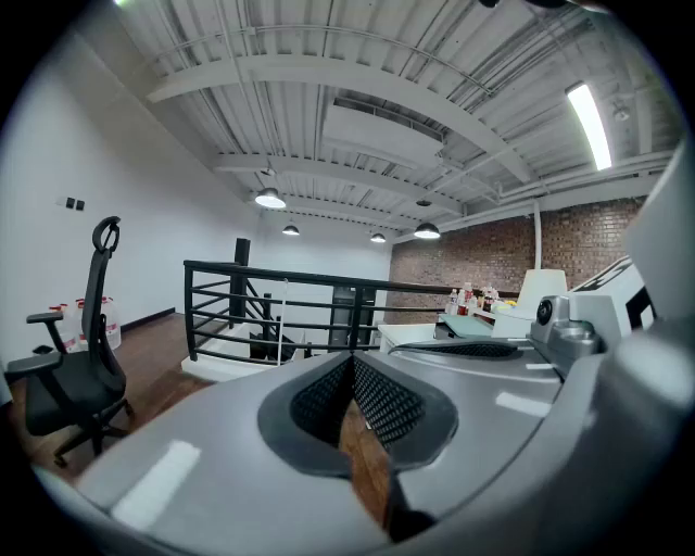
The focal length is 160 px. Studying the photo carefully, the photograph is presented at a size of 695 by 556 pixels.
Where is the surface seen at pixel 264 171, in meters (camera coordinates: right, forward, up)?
(-1.336, 2.153, 1.644)

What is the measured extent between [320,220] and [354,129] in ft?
16.21

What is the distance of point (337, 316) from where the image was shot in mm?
7039

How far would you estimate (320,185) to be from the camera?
12.206 ft

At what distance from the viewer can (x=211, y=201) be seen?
2.54m

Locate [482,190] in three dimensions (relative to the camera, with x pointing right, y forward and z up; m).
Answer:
(2.519, 2.383, 1.604)

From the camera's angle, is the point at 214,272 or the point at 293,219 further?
the point at 293,219

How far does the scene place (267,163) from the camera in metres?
2.49

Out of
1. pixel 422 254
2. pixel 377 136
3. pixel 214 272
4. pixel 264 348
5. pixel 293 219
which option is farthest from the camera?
pixel 293 219

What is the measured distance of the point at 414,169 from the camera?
267.6cm

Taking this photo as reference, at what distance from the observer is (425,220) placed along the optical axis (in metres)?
5.29

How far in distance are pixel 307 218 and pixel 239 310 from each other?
4973 mm

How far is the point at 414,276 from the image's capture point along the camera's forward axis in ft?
18.05

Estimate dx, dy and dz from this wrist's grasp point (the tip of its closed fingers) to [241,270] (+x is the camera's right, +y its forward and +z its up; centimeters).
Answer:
(-82.3, 99.9, 8.6)

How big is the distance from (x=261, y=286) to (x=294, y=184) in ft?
13.07

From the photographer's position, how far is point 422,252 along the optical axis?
5139 millimetres

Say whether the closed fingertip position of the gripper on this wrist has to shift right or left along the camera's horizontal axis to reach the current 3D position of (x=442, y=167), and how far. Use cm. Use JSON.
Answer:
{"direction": "right", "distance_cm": 167.6}

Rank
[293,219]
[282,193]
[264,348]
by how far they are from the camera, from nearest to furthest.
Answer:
[264,348] → [282,193] → [293,219]

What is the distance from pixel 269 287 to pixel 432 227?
571.6 cm

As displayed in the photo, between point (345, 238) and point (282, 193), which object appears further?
point (345, 238)

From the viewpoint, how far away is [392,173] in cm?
288.1

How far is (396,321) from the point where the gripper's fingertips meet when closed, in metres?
6.73

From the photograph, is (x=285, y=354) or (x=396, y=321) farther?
(x=396, y=321)

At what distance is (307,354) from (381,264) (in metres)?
4.68

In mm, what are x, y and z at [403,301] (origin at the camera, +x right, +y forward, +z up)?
(2034, 5948, -986)

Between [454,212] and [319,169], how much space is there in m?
3.21

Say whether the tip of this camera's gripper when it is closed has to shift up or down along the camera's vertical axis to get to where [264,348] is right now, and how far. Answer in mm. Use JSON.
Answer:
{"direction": "down", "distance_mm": 1755}
